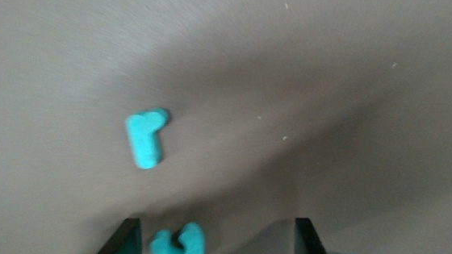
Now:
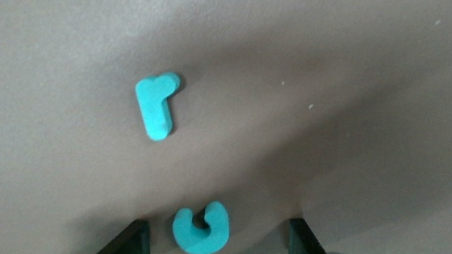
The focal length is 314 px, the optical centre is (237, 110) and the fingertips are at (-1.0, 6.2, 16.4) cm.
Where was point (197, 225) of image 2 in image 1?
[174, 245]
